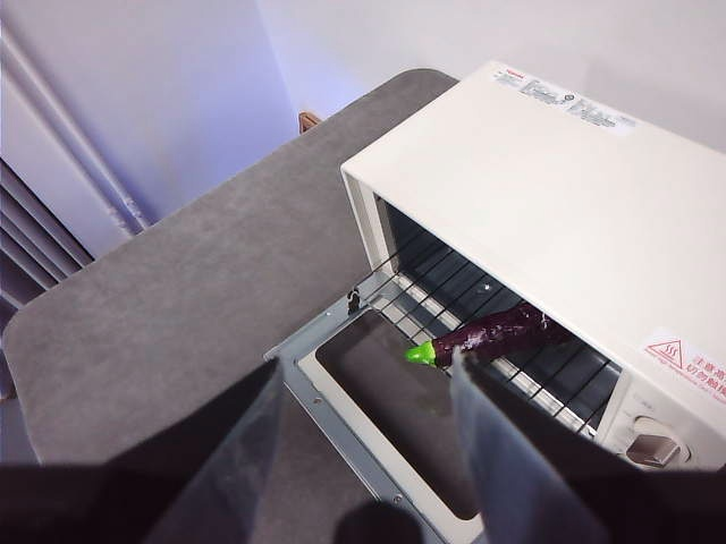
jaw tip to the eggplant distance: 32 centimetres
